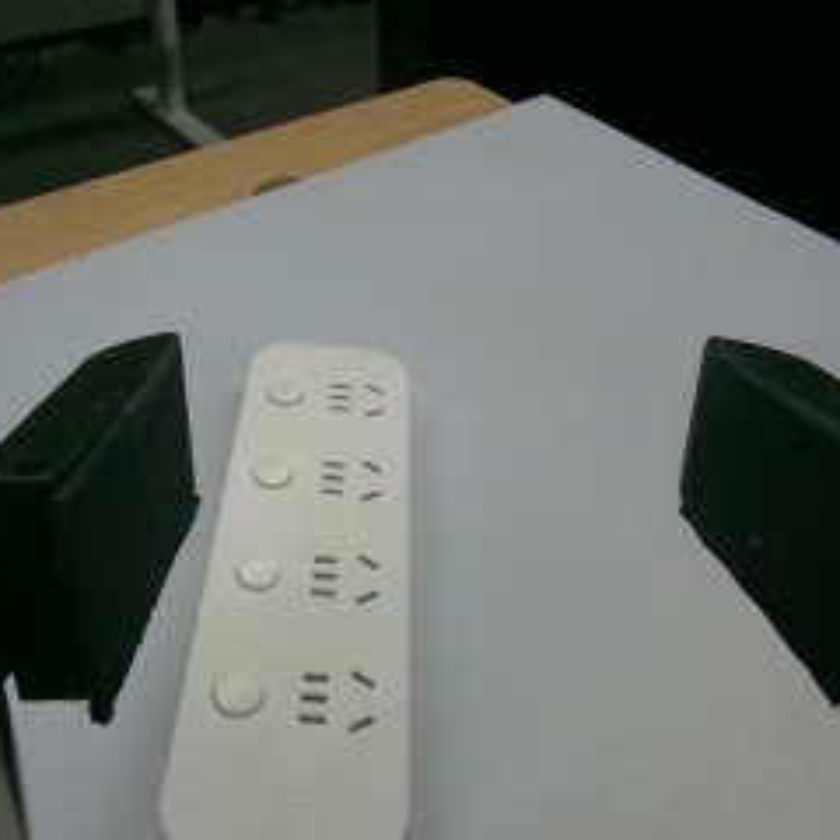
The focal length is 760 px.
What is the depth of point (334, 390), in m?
0.316
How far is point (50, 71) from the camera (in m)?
2.190
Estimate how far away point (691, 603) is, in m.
0.298
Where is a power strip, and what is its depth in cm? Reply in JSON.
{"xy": [288, 757], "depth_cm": 21.4}
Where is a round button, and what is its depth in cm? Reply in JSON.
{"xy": [239, 687], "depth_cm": 22.4}
